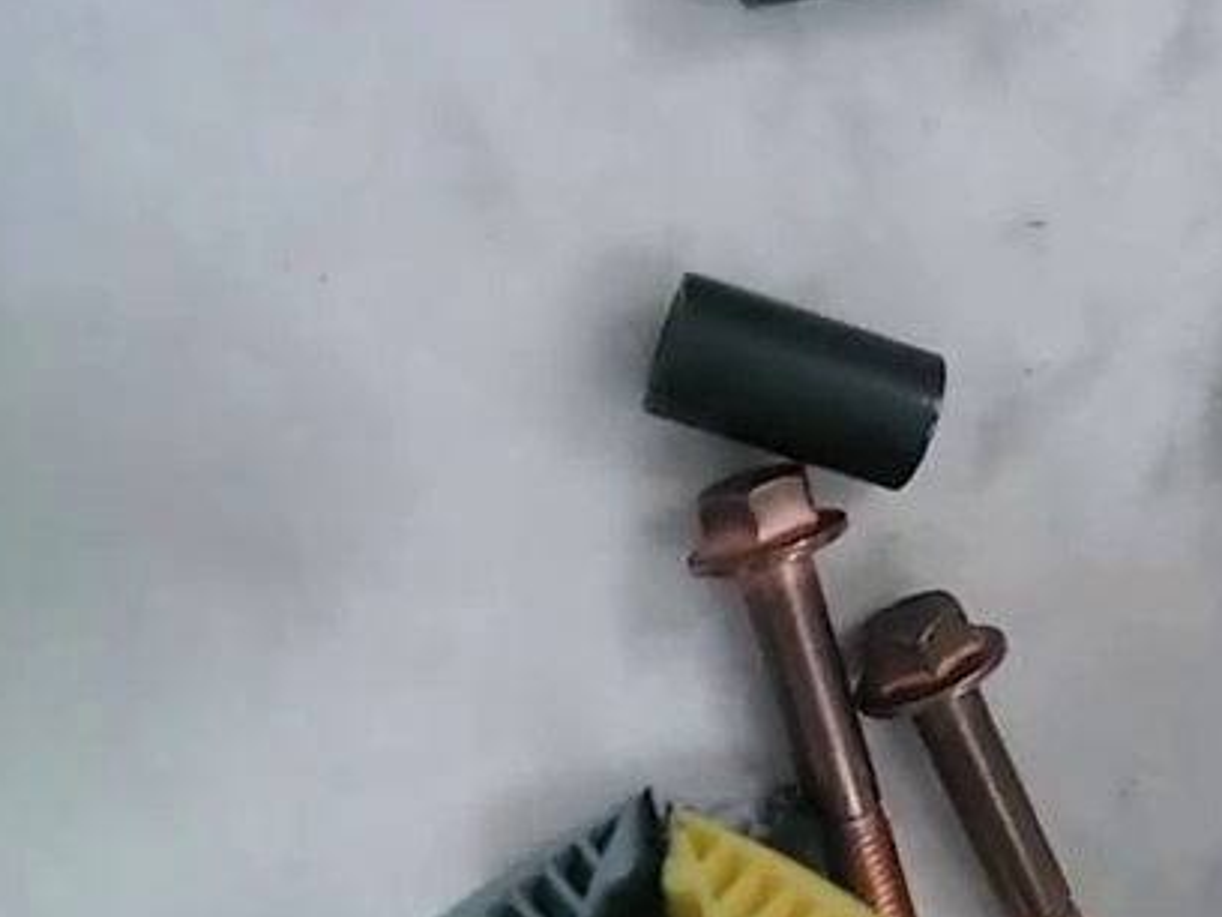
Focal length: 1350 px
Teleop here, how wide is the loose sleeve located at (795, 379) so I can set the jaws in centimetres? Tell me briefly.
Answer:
Close to 1.8 centimeters.
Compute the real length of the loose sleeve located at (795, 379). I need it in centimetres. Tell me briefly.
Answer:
Maybe 3.6 centimeters.
